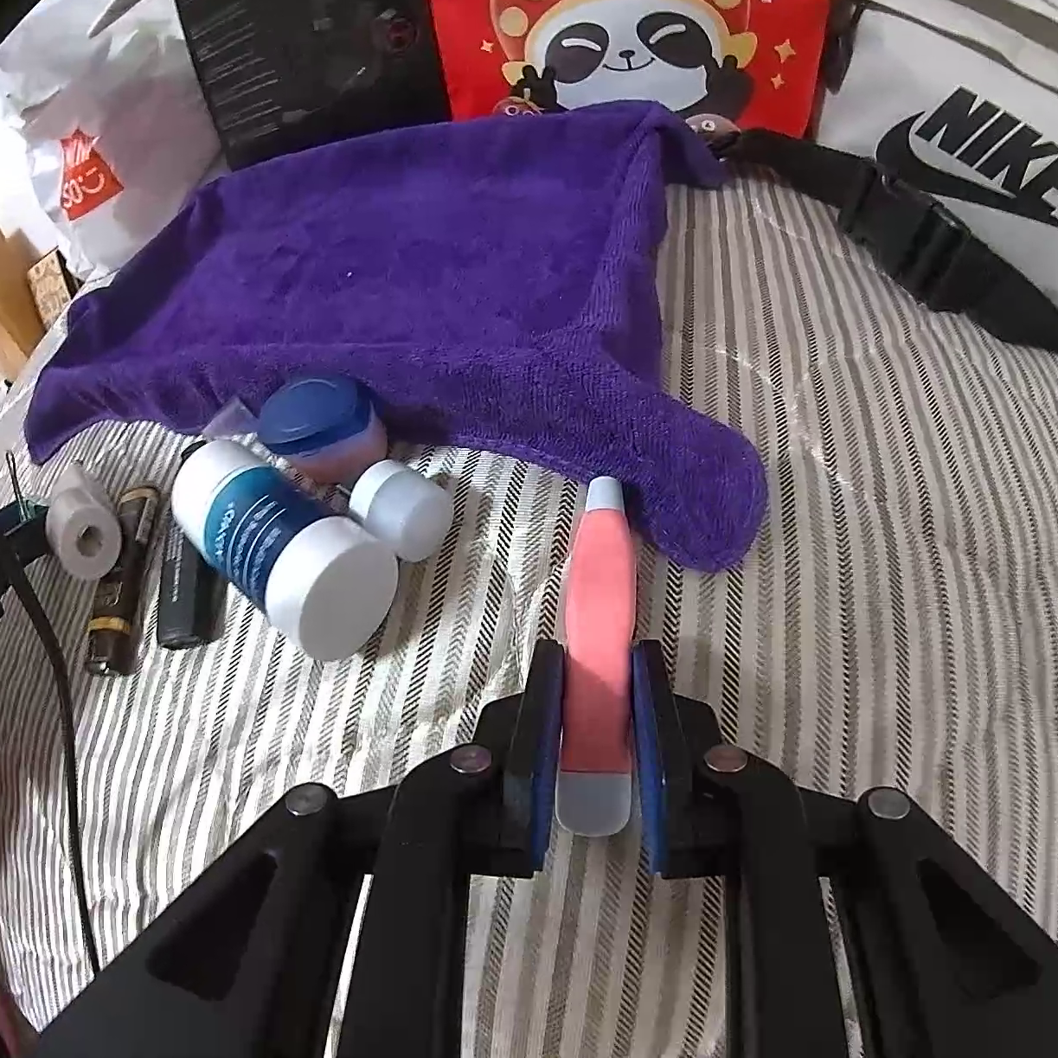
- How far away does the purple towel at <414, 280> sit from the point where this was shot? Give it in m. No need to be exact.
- Looks like 0.21 m.
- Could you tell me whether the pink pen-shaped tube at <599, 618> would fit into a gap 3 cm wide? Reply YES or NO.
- YES
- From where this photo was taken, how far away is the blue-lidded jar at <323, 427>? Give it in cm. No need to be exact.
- Approximately 13 cm.
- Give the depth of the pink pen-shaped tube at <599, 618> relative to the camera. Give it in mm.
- Its depth is about 120 mm.
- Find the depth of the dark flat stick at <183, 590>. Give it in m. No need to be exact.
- 0.13 m from the camera.
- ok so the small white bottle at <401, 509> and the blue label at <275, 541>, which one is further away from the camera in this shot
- The small white bottle is farther.
